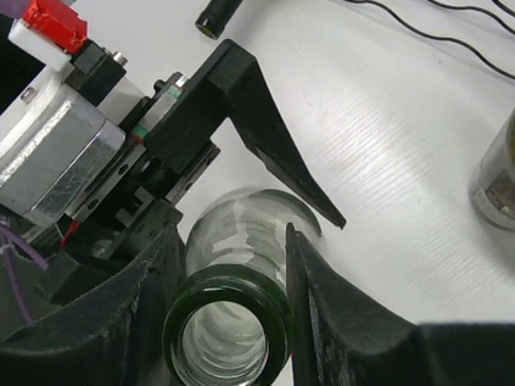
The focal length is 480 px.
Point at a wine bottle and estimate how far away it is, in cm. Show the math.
Position in the image: (228, 325)
Endpoints: (184, 281), (289, 308)
Span in pixels = sqrt((289 - 184)^2 + (308 - 281)^2) = 108 px
Real span: about 2.5 cm
Depth = focal length * real span / span in pixels = 480 * 2.5 / 108 = 11.1 cm
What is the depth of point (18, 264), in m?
0.57
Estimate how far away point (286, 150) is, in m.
0.25
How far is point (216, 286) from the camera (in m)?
0.11
